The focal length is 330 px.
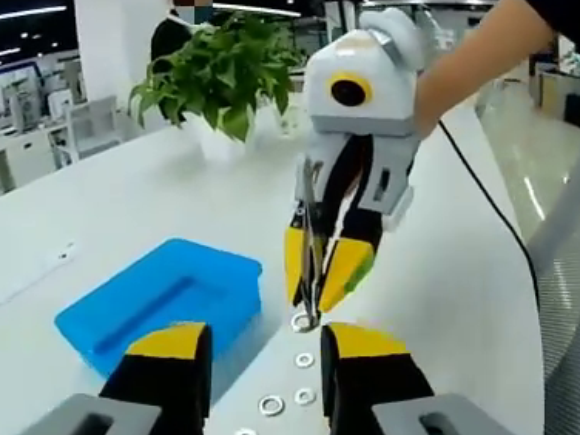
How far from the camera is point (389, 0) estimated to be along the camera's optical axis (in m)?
4.688

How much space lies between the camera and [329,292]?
7.30 inches

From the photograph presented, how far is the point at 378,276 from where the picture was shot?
338mm

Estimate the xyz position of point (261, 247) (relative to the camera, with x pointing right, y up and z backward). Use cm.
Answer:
(-3.6, -3.9, -41.4)

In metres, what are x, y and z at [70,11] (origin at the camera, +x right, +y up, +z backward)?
(-3.406, 3.122, -3.438)

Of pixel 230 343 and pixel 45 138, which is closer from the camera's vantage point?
pixel 230 343

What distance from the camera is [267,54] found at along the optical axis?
62.9 cm

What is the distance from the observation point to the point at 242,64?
0.590 m

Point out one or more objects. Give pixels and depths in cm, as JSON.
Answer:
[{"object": "washers", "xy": [270, 403], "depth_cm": 21.7}, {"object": "potted plant", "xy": [219, 77], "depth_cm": 56.5}]

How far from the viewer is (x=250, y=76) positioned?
2.015 ft

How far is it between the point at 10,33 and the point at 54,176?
5376mm

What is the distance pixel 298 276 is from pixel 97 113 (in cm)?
269.1

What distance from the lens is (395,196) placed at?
0.651 feet

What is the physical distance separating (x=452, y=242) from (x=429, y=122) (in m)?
0.183

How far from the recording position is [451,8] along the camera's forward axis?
4293mm

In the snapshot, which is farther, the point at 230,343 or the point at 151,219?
the point at 151,219

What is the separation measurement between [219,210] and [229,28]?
43.5 centimetres

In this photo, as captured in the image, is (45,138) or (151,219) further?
(45,138)
